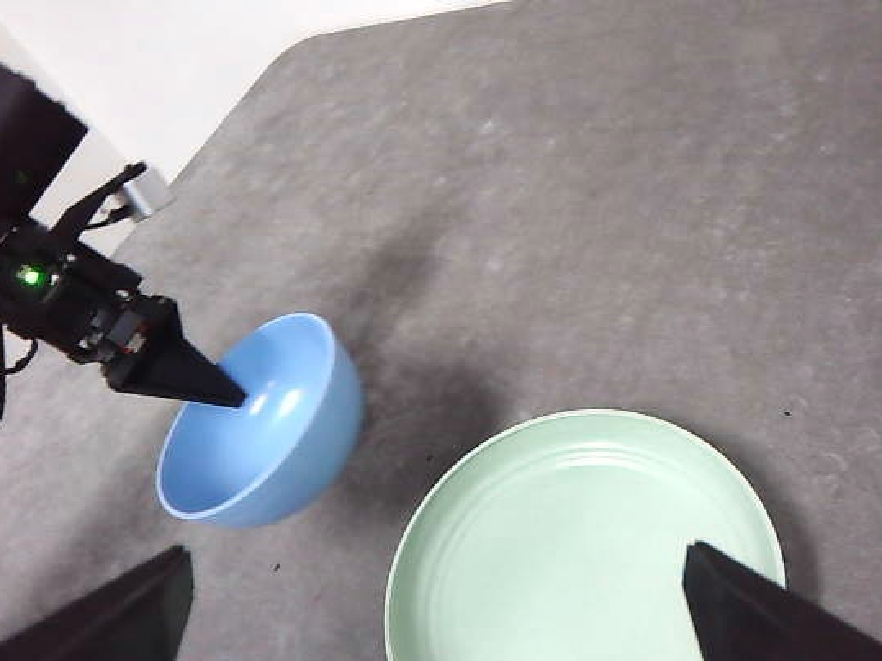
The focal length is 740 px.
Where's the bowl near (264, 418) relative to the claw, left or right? Left for the bowl near (264, 418).
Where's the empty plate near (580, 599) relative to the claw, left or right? Right for the empty plate near (580, 599).
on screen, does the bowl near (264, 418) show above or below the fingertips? The bowl near (264, 418) appears above the fingertips in the photo.
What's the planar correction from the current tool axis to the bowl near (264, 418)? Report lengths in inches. The gripper should go 4.5 inches left and 4.8 inches down.
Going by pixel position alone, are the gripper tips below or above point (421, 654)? The gripper tips appear above point (421, 654) in the picture.
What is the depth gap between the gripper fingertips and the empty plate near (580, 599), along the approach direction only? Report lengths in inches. Around 8.1 inches forward.
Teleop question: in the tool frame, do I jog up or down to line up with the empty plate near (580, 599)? It's down.
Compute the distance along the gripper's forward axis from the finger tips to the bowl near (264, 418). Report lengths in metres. Around 0.344 metres to go.
